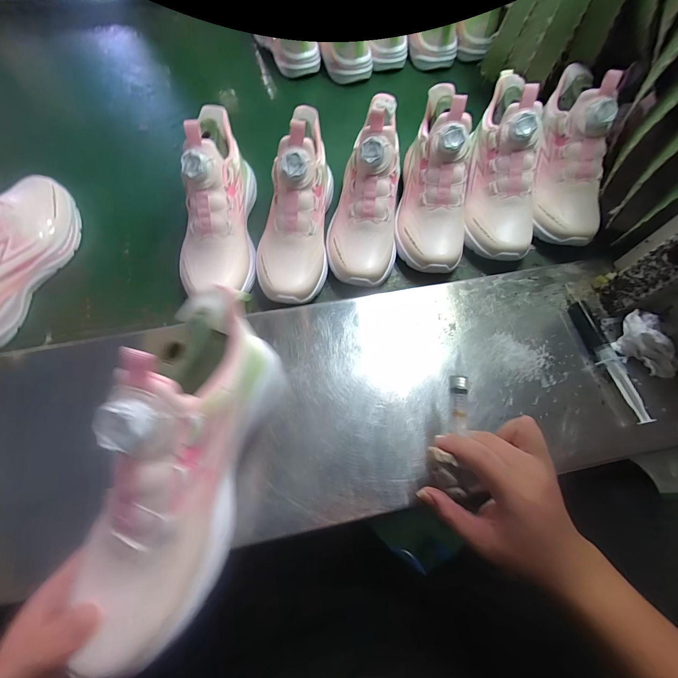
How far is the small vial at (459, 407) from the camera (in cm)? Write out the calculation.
Opposite edges: (458, 375), (458, 433)
Physical size: about 5.2 cm
Size in pixels = 433 - 375 = 58 px
Focal length: about 320 px
Depth = focal length * physical size / size in pixels = 320 * 5.2 / 58 = 28.7 cm
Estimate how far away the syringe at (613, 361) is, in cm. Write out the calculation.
Opposite edges: (569, 295), (654, 420)
Physical size: about 17.4 cm
Size in pixels = sqrt((654 - 569)^2 + (420 - 295)^2) = 151 px
Depth = focal length * physical size / size in pixels = 320 * 17.4 / 151 = 36.9 cm
